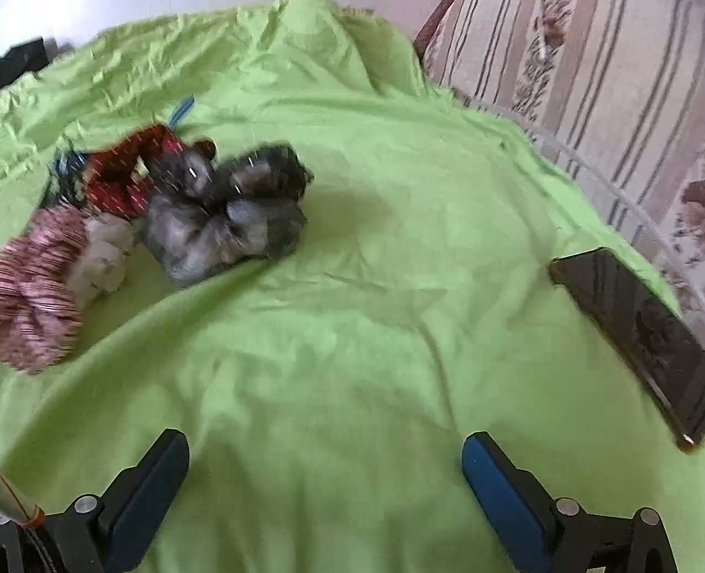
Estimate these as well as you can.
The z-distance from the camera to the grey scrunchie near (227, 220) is 15.6 cm.
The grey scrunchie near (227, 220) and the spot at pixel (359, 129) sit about 23.3 cm from each other.
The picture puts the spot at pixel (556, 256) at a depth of 22.4 cm.
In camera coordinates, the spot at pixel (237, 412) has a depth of 11.8 cm.
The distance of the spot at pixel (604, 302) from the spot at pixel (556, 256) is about 5.6 cm.
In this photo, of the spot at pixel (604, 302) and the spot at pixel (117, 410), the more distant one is the spot at pixel (604, 302).
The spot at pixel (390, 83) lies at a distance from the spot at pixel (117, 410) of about 51.3 cm.
